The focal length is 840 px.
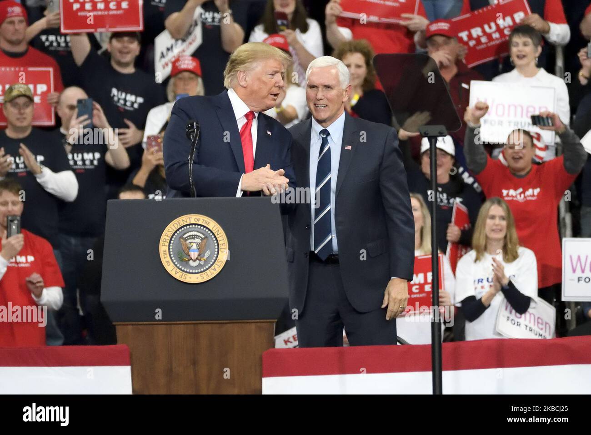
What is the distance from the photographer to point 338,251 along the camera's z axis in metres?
3.10

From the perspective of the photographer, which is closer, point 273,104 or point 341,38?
point 273,104

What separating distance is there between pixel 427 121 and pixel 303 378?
2523mm

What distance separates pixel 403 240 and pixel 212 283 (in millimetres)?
980

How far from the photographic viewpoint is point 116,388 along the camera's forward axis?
103 inches

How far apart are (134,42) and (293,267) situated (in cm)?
303

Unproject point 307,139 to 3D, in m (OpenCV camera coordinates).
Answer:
(0.04, -0.30, 3.22)

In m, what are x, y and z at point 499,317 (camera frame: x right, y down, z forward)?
(1.22, 0.60, 4.98)

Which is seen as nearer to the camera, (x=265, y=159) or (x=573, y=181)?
(x=265, y=159)

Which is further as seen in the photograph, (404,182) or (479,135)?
(479,135)

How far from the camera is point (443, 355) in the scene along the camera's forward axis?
2762 mm

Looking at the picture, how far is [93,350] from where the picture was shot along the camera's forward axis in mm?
2693

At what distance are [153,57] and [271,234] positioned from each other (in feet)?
12.1

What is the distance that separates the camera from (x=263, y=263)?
2.32 metres

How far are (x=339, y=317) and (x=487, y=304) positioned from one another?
2114 mm

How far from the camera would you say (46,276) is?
5.12m

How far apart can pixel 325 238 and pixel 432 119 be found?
2065 mm

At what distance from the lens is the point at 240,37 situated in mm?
5566

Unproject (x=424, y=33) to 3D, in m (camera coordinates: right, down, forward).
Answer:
(0.87, -1.24, 5.64)

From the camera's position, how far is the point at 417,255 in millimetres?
5121

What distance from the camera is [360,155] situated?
315 cm
